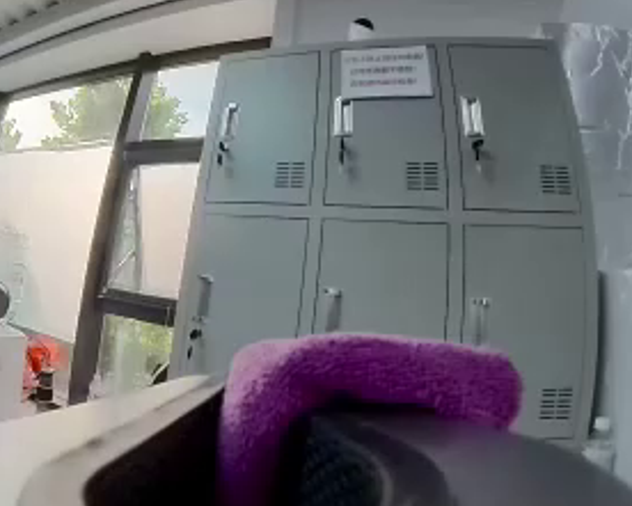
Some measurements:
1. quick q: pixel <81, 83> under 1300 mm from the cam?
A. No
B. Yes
A
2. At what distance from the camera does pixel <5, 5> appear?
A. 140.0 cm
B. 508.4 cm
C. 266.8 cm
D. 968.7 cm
A
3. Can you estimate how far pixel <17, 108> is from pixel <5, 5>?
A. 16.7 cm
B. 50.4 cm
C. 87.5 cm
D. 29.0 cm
C
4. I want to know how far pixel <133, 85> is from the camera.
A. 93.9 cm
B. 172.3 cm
B
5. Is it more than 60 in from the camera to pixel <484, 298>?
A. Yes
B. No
B
